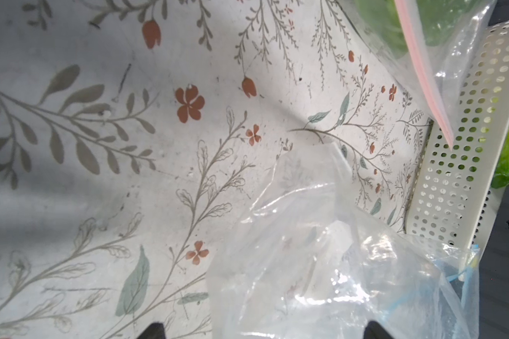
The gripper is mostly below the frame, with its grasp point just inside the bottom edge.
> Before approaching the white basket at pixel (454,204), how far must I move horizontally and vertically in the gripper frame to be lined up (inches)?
It's 9.9 in right and 3.0 in down.
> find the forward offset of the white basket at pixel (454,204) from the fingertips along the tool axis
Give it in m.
Looks like 0.228 m.
